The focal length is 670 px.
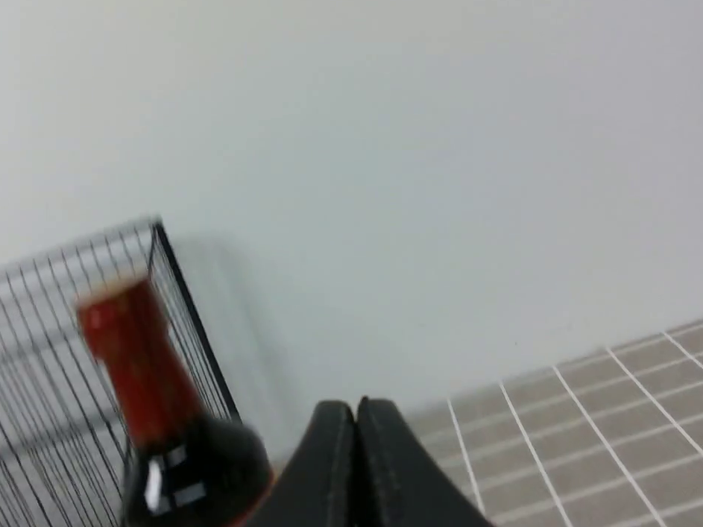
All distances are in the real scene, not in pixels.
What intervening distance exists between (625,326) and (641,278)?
0.046 m

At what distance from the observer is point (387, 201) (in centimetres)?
58.1

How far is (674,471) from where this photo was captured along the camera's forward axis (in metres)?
0.443

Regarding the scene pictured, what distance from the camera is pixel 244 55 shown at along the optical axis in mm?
545

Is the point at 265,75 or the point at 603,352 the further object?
the point at 603,352

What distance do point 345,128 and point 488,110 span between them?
11.8 cm

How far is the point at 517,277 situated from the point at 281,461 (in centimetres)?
27.9

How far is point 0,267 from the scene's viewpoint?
0.587 m

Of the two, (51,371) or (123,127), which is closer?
(123,127)

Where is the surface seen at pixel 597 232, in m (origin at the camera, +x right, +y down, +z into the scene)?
(0.212, -0.027, 0.592)

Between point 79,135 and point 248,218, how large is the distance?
154 millimetres

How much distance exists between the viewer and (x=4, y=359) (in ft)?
1.996

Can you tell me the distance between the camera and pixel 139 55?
542mm

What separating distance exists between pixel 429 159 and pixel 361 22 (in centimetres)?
12.2

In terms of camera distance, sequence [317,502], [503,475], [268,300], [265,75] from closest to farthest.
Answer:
[317,502], [503,475], [265,75], [268,300]

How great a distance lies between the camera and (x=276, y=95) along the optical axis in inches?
21.82

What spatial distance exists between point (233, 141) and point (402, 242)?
168 mm

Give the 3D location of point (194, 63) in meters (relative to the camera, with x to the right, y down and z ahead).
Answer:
(-0.126, -0.161, 0.545)

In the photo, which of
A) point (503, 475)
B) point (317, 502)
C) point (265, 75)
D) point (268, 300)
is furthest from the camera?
point (268, 300)

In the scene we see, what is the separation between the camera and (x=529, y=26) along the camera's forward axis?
54.4cm

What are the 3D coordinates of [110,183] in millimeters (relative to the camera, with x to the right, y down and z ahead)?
(-204, -68, 570)

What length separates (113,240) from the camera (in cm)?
58.3

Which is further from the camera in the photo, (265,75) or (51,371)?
(51,371)
